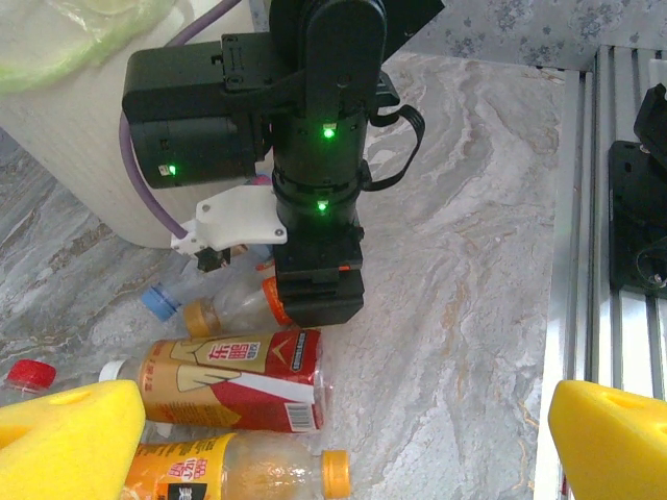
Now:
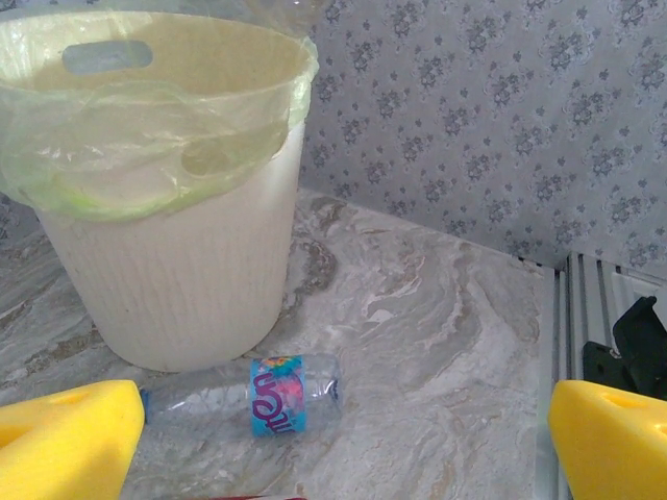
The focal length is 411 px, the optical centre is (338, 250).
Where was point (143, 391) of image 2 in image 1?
[151, 265]
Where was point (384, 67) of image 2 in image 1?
out of view
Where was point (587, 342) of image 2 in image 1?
[614, 142]
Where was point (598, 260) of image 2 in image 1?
[634, 49]
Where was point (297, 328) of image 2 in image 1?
hidden
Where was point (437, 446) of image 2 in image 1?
[449, 270]
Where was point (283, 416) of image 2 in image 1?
hidden
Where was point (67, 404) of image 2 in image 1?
on the gripper
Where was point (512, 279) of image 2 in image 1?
[527, 91]
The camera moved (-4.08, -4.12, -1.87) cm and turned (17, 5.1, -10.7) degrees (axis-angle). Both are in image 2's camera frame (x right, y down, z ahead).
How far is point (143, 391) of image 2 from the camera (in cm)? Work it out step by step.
Same point in image 1: (151, 265)
Lens distortion: small
With the camera's turn undone = (151, 265) rotated by (-17, -5.1, 10.7) degrees = (84, 352)
Parallax in x = 84 - 143 = -59 px
Pixels from centre = 84 - 338 = -254 px
Depth = (focal length * move right - pixels from centre * move ahead) / parallax = (411 * (-4.08) - (-254) * (-1.87)) / (-59) = (-1676.88 - 474.98) / (-59) = -2151.86 / (-59) = 36.5 cm
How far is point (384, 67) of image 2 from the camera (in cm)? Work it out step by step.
Same point in image 1: out of view, so can't triangulate
Depth ~ 66.1 cm
